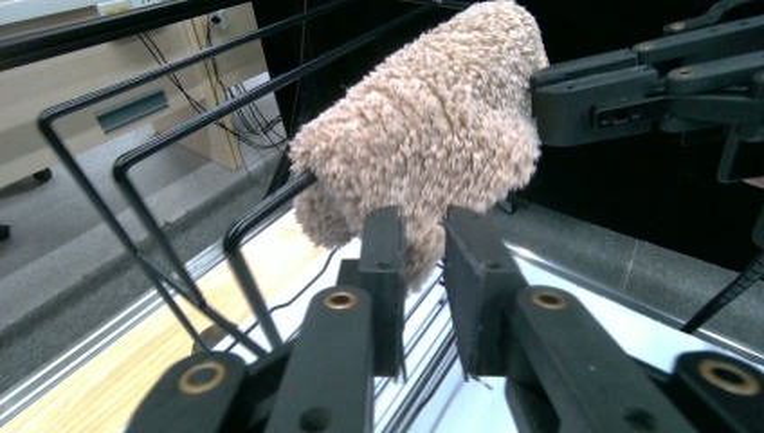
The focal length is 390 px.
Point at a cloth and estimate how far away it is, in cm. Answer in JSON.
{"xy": [433, 136], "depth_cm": 13.7}
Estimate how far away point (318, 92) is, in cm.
131.8
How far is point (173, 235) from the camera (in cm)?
134.0
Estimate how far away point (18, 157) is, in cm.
103.3
